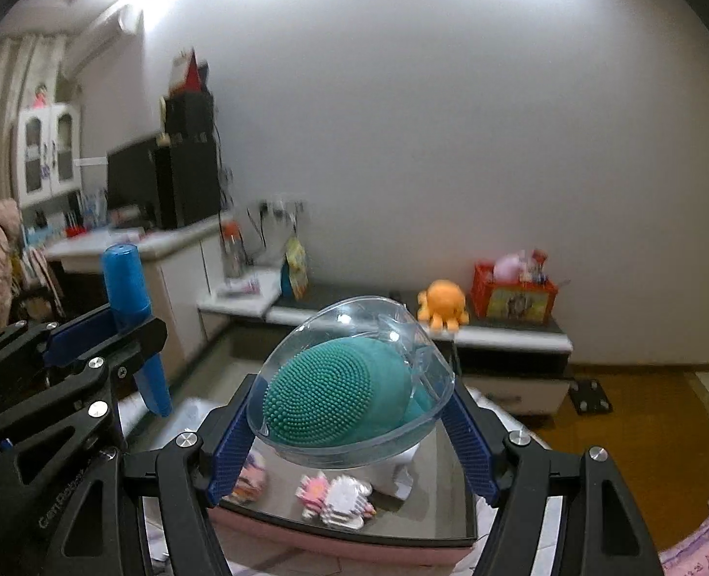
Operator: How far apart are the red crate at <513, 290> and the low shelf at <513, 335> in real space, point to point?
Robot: Around 0.168 m.
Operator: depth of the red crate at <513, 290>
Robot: Around 1.006 m.
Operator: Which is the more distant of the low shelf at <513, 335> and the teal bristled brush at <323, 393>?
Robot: The low shelf.
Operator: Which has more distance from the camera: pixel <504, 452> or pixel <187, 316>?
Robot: Pixel <187, 316>.
